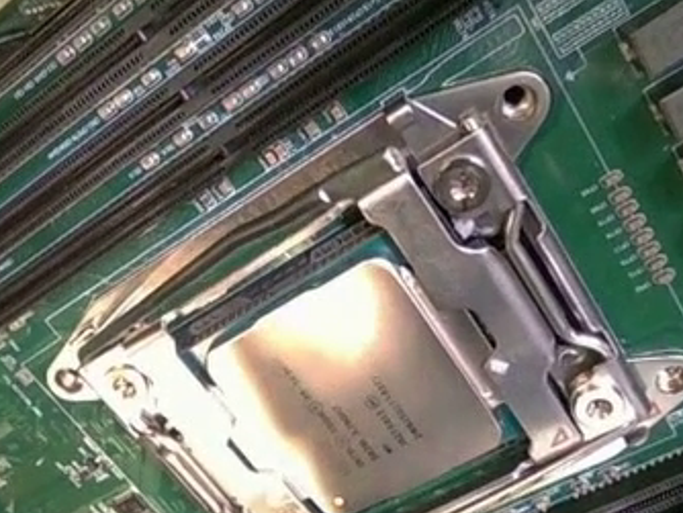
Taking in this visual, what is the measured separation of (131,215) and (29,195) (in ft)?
0.058

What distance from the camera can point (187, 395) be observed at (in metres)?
0.141

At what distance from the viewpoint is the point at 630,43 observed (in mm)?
116

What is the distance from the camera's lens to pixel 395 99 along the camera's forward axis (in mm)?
123

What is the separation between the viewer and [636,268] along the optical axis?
13.3 cm

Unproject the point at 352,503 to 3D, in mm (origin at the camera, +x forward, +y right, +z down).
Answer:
(147, 2, 46)

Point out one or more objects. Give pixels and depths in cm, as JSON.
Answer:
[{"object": "cpu", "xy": [360, 395], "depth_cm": 13.7}]

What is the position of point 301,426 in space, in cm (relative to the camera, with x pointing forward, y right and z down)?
(14.1, -0.7, 3.0)

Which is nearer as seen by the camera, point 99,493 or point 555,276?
point 555,276

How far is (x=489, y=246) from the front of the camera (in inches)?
5.02

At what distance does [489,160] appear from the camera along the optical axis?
0.123 metres

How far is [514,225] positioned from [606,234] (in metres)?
0.016

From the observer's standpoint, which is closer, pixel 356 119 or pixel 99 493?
pixel 356 119

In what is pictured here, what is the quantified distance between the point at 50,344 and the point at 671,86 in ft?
0.370

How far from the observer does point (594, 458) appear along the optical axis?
0.479 ft

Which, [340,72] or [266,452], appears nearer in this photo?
[340,72]

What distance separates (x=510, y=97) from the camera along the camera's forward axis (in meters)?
0.125
